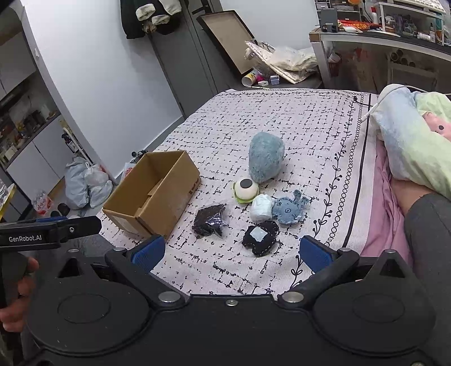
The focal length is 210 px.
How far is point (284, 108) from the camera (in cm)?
61.9
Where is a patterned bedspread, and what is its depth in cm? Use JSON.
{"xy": [329, 149], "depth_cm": 41.4}
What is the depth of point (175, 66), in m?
1.399
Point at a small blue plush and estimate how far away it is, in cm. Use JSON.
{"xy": [289, 211], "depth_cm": 33.2}
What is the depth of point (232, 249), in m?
0.342
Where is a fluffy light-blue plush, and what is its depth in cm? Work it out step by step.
Position in the image: (267, 150)
Opposite edges: (261, 182), (269, 133)
Size in pixels = √((269 - 261)² + (182 - 133)²) = 50 px
Real size ≈ 9.2 cm
Distance from the camera = focal length × real size / size in pixels = 210 × 9.2 / 50 = 38.6 cm
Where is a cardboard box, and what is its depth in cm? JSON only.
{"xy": [152, 197], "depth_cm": 36.6}
